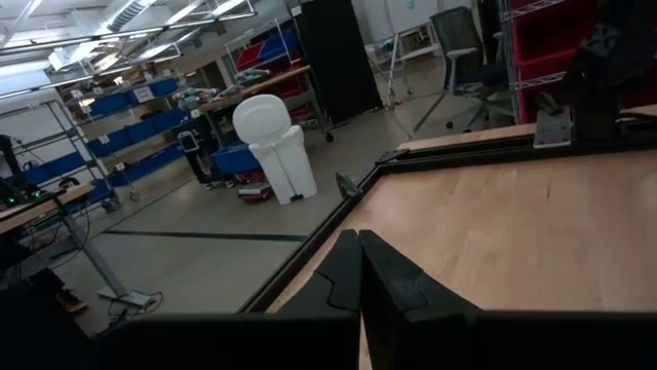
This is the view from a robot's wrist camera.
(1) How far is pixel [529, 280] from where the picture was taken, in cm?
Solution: Looks like 33.4 cm.
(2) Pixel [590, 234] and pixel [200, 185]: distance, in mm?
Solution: 4730 mm or so.
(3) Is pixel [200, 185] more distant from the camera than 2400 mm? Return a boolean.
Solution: true
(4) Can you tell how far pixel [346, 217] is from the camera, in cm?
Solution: About 59.3 cm from the camera.
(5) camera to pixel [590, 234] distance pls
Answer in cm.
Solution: 35.9 cm.
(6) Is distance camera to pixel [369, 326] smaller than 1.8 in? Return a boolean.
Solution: false
